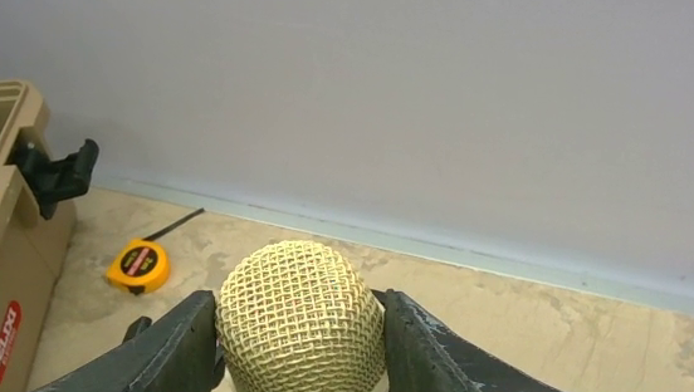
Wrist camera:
Question: What's the distance to pixel x=532, y=373 from the camera position, in cm? Answer in JSON.
Answer: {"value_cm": 50.2}

Question: how far away is pixel x=27, y=30 from pixel x=571, y=278
(in cm) Answer in JSON.
Answer: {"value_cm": 61.7}

Question: please estimate depth for pixel x=571, y=278
(in cm) Answer in JSON.
Answer: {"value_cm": 57.4}

Question: How far off is pixel x=14, y=48 from pixel x=214, y=55, in cm? Answer in JSON.
Answer: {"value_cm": 24.5}

Question: Straight-line distance, pixel x=532, y=373 to pixel x=226, y=37, in cm? Answer in JSON.
Answer: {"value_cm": 41.2}

